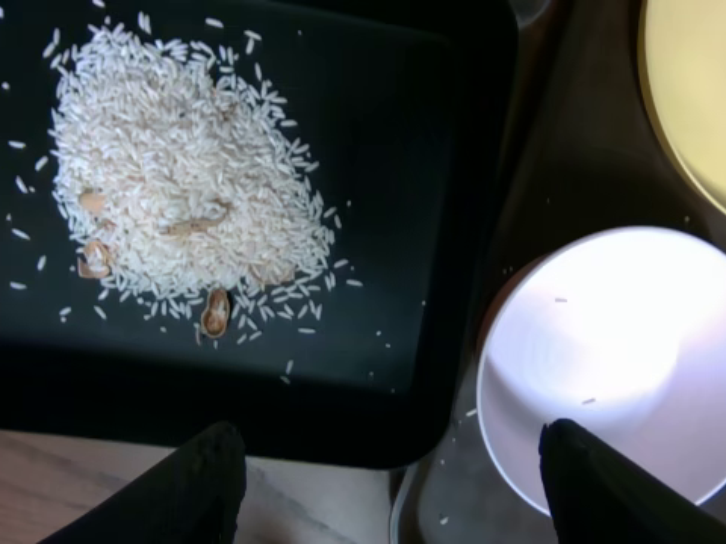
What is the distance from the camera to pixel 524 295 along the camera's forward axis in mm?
217

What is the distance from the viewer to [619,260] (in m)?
0.208

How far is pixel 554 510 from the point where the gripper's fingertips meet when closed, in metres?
0.033

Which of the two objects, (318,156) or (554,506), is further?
(318,156)

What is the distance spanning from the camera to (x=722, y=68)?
8.22 inches

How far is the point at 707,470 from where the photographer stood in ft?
0.621

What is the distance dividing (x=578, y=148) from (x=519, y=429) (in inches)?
5.04

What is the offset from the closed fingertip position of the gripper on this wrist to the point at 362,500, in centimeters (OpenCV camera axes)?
(-0.5, 7.6, 14.0)

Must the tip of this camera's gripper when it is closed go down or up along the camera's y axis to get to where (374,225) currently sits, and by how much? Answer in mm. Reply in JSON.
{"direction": "up", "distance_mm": 54}

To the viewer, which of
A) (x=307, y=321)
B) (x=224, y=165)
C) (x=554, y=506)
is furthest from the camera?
(x=307, y=321)

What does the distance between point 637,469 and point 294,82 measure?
7.40 inches

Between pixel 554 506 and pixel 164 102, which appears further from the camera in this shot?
pixel 164 102

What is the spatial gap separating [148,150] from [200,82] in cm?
3.5

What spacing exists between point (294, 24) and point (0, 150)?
0.130 meters

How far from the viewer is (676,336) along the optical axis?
0.219 m

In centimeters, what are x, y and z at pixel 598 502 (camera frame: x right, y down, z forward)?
(3.4, 3.4, 6.9)

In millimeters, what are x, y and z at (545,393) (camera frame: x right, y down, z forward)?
(85, 57, 225)

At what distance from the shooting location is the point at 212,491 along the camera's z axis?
0.083 m

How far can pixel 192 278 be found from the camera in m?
0.213

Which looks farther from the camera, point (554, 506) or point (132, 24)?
point (132, 24)

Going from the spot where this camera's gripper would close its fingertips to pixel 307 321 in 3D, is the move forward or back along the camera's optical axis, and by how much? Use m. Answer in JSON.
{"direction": "forward", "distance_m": 0.124}

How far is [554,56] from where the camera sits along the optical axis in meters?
0.207

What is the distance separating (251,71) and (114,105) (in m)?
0.056

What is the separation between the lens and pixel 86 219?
208 millimetres

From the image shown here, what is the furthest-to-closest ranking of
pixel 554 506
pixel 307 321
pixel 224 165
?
pixel 307 321, pixel 224 165, pixel 554 506

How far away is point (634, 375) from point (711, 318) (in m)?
0.045

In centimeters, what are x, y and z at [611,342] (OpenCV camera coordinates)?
(11.7, 3.3, 22.3)
